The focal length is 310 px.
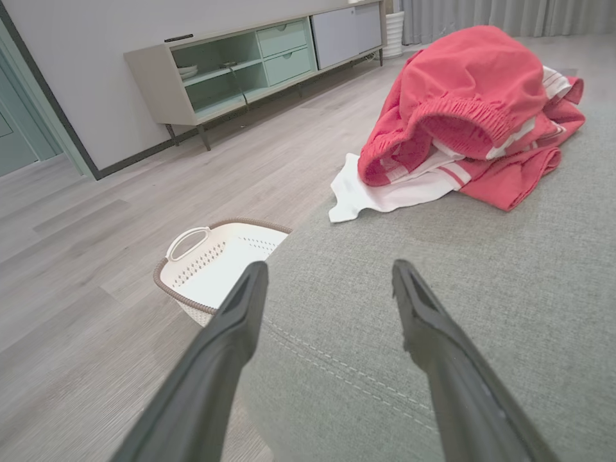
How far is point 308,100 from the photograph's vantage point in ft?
7.274

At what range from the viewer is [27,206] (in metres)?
1.606

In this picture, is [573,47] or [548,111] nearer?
[548,111]

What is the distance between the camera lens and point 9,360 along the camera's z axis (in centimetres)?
74.6

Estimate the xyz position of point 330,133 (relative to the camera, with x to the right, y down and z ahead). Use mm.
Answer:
(116, -481, 1572)

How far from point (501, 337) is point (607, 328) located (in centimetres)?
5.3

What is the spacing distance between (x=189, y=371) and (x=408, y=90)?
0.256 m

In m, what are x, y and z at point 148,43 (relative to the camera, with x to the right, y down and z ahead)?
(-0.826, -0.973, 1.693)

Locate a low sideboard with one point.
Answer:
(251, 65)

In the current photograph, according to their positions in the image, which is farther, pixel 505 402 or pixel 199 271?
pixel 199 271

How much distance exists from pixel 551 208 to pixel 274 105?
2.263 meters

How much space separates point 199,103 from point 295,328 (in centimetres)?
180.0

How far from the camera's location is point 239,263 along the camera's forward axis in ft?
2.422

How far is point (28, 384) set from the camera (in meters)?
0.674

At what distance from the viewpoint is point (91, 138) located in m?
1.625

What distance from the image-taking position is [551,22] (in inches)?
105.16

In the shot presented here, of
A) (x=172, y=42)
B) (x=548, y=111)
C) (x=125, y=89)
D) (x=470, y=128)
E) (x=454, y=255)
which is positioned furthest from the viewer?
(x=125, y=89)

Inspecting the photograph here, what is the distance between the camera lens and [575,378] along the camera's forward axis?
5.37 inches
